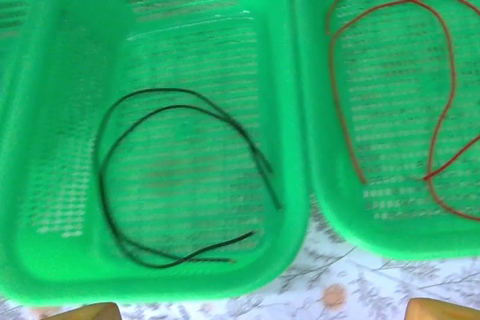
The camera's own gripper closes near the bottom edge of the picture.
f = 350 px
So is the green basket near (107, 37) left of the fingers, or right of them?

left

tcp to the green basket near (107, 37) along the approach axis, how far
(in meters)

0.392

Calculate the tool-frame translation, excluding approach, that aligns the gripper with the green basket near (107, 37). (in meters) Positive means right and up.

[-0.186, 0.060]

